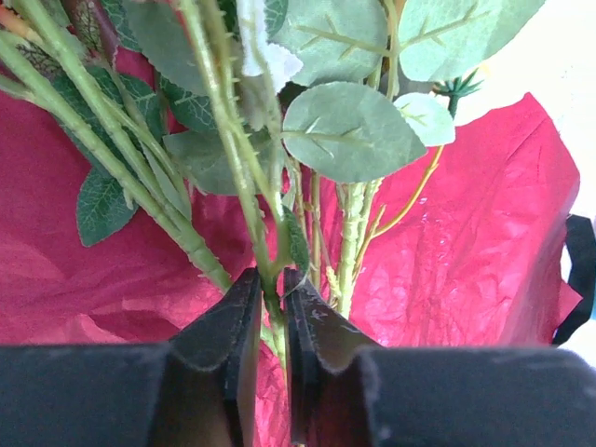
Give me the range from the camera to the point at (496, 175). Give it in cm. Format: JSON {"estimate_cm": 26.2}
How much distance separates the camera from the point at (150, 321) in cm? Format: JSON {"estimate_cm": 13.7}
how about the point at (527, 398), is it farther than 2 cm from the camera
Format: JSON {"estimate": true}
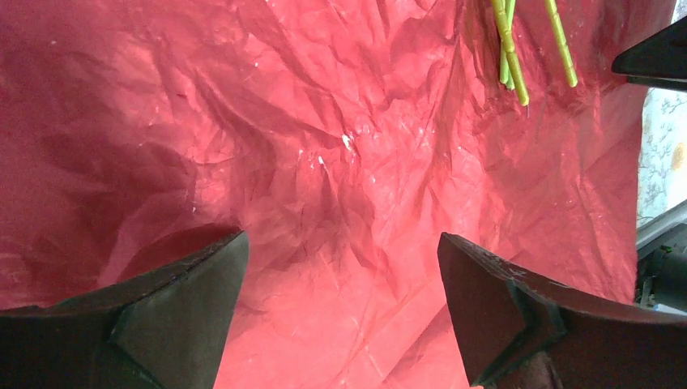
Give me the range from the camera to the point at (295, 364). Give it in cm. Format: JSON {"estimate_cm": 17.9}
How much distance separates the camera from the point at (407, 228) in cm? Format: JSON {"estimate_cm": 20.2}
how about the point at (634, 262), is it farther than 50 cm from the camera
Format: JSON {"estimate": false}
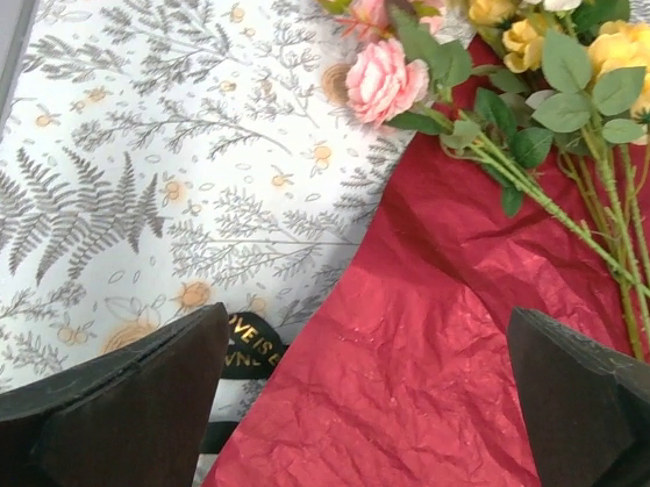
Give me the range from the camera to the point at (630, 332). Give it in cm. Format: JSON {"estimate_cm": 38.0}
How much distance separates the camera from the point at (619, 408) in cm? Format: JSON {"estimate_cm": 7.8}
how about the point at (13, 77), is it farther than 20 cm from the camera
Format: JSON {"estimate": true}
